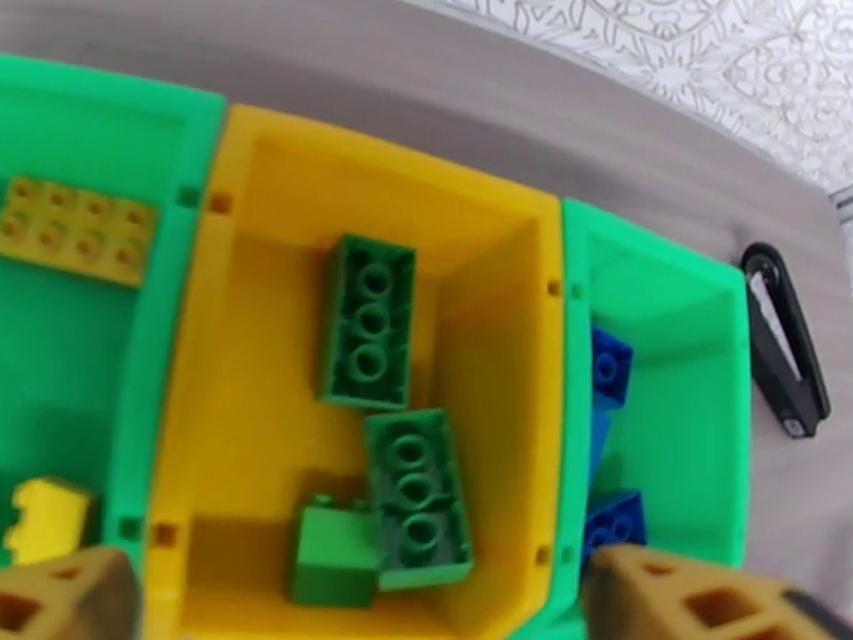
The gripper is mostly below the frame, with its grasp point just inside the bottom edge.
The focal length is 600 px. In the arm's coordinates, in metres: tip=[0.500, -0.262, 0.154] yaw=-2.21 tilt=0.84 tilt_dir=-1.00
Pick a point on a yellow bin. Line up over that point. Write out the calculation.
Yellow bin: pixel (252, 445)
Going straight down, the gripper lands at: (224, 521)
Offset right in the picture ≈ 0.010 m
Offset up in the picture ≈ 0.030 m
Picture right, in the arm's axes = (cos(yaw), sin(yaw)) = (cos(-2.21), sin(-2.21)) = (-0.597, -0.803)
Picture up, in the arm's axes = (-sin(yaw), cos(yaw)) = (0.803, -0.597)
Move = offset right × picture right + offset up × picture up = 0.010 × (-0.597, -0.803) + 0.030 × (0.803, -0.597) = (0.018, -0.026) m
New position = tip + move = (0.500, -0.262) + (0.018, -0.026) = (0.518, -0.288) m
Length of the move = √(0.018² + (-0.026)²) = 0.032 m
Lined up before the move (within 0.02 m)? 0.032 ≥ 0.02, so no
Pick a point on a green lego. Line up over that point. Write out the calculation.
Green lego: pixel (363, 373)
Going straight down, the gripper lands at: (224, 521)
Offset right in the picture ≈ 0.049 m
Offset up in the picture ≈ 0.058 m
Picture right, in the arm's axes = (cos(yaw), sin(yaw)) = (cos(-2.21), sin(-2.21)) = (-0.597, -0.803)
Picture up, in the arm's axes = (-sin(yaw), cos(yaw)) = (0.803, -0.597)
Move = offset right × picture right + offset up × picture up = 0.049 × (-0.597, -0.803) + 0.058 × (0.803, -0.597) = (0.017, -0.074) m
New position = tip + move = (0.500, -0.262) + (0.017, -0.074) = (0.517, -0.336) m
Length of the move = √(0.017² + (-0.074)²) = 0.076 m
Lined up before the move (within 0.02 m)? 0.076 ≥ 0.02, so no
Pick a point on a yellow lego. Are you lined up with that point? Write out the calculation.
Yellow lego: pixel (53, 225)
Going straight down, the gripper lands at: (224, 521)
Offset right in the picture ≈ -0.073 m
Offset up in the picture ≈ 0.105 m
Picture right, in the arm's axes = (cos(yaw), sin(yaw)) = (cos(-2.21), sin(-2.21)) = (-0.597, -0.803)
Picture up, in the arm's axes = (-sin(yaw), cos(yaw)) = (0.803, -0.597)
Move = offset right × picture right + offset up × picture up = -0.073 × (-0.597, -0.803) + 0.105 × (0.803, -0.597) = (0.128, -0.004) m
New position = tip + move = (0.500, -0.262) + (0.128, -0.004) = (0.628, -0.266) m
Length of the move = √(0.128² + (-0.004)²) = 0.128 m
Lined up (within 0.02 m)? 0.128 ≥ 0.02, so no
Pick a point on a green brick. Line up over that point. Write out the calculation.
Green brick: pixel (335, 563)
Going straight down, the gripper lands at: (224, 521)
Offset right in the picture ≈ 0.037 m
Offset up in the picture ≈ -0.014 m
Picture right, in the arm's axes = (cos(yaw), sin(yaw)) = (cos(-2.21), sin(-2.21)) = (-0.597, -0.803)
Picture up, in the arm's axes = (-sin(yaw), cos(yaw)) = (0.803, -0.597)
Move = offset right × picture right + offset up × picture up = 0.037 × (-0.597, -0.803) + (-0.014) × (0.803, -0.597) = (-0.033, -0.021) m
New position = tip + move = (0.500, -0.262) + (-0.033, -0.021) = (0.467, -0.283) m
Length of the move = √((-0.033)² + (-0.021)²) = 0.039 m
Lined up before the move (within 0.02 m)? 0.039 ≥ 0.02, so no
